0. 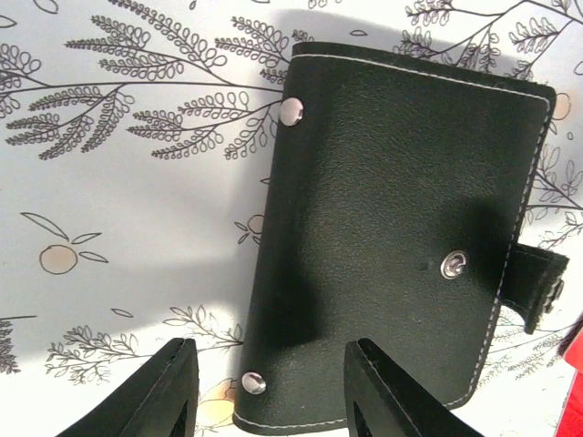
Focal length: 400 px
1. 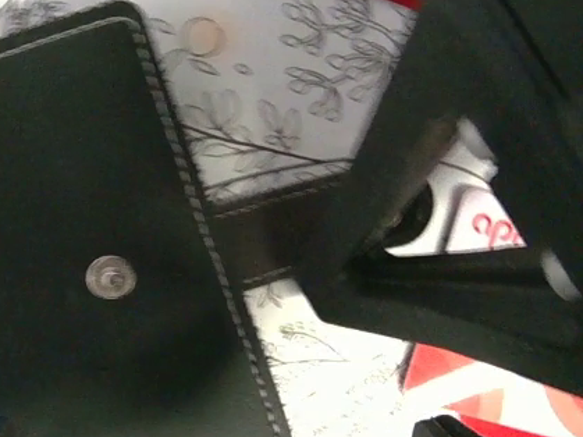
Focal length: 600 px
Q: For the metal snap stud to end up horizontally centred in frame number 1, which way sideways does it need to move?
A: Right.
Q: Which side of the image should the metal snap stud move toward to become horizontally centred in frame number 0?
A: Left.
